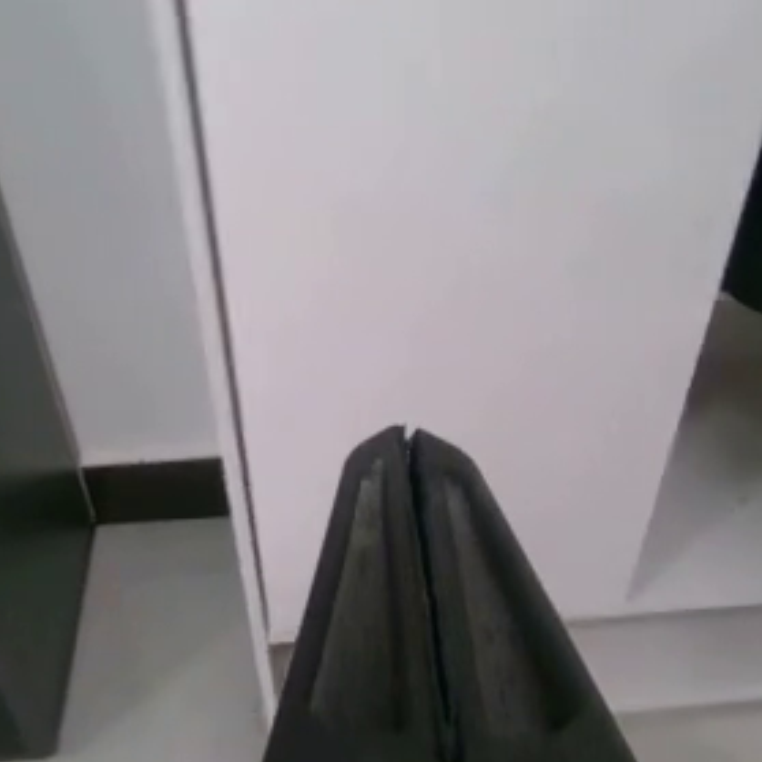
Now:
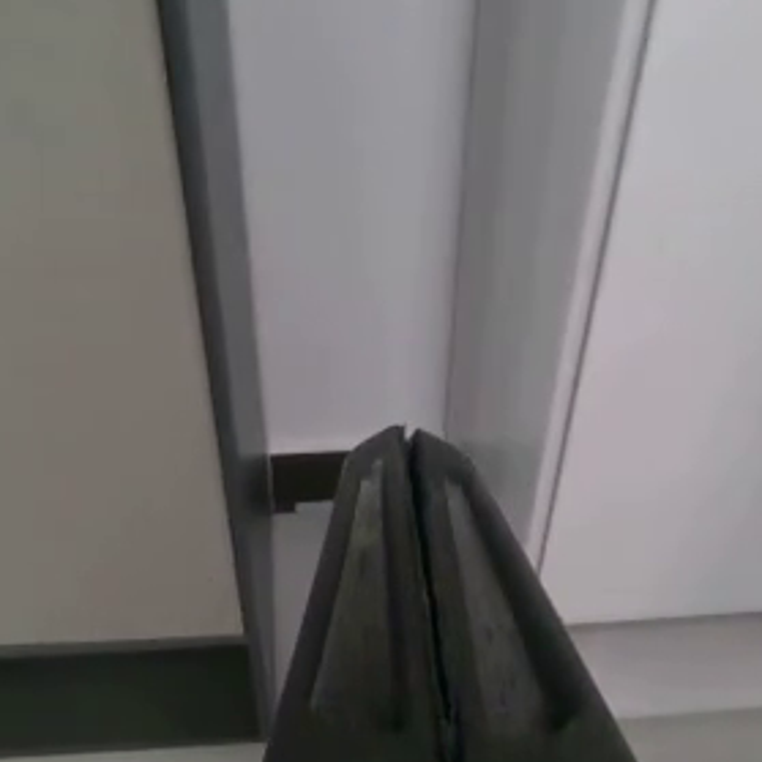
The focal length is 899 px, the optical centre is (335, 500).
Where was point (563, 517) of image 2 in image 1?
[265, 532]
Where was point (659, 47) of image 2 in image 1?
[211, 62]
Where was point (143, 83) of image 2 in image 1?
out of view
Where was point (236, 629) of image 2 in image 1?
out of view
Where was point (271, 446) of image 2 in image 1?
[82, 458]
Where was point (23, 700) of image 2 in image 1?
out of view
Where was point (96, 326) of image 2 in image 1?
out of view
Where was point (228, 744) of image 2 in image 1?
out of view
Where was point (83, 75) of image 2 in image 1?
out of view
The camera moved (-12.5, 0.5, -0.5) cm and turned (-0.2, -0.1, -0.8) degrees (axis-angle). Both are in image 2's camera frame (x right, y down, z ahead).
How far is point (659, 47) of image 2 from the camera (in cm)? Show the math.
Same point in image 1: (211, 62)
Lens distortion: small
With the camera's turn undone = (211, 62) rotated by (0.2, 0.1, 0.8) degrees = (219, 57)
Disparity in x = 219 - 659 = -440 px
Pixels from centre = 219 - 335 = -116 px
Depth = (focal length × move right - pixels from centre × move ahead) / disparity = (899 × (-12.5) - (-116) × (-0.5)) / (-440) = (-11237.5 - 58) / (-440) = -11295.5 / (-440) = 25.7 cm
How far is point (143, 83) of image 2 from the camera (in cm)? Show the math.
Same point in image 1: out of view, so can't triangulate
Estimated depth ≈ 25.7 cm
